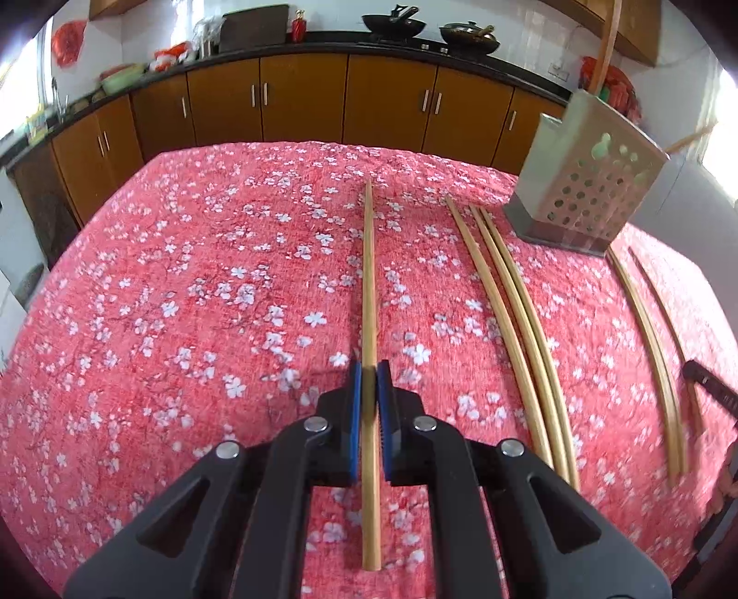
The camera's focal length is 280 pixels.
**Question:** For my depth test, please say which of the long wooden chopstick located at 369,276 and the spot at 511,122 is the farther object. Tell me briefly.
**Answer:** The spot at 511,122, I'd say.

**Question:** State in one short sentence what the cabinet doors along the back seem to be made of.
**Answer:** The cabinet doors seem to be made of wood.

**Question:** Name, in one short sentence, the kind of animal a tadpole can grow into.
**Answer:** A tadpole can grow into a frog.

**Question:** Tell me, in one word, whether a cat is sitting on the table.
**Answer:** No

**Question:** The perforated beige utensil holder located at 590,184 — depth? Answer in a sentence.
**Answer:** I'd estimate 6.5 in.

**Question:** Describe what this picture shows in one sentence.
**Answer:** A dark gripper holds a thin wooden stick above a floral-covered table with more sticks and a perforated holder on it, in a room with cabinets and pans on a counter.

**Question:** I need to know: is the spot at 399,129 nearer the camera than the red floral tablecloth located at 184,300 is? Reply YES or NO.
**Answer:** NO.

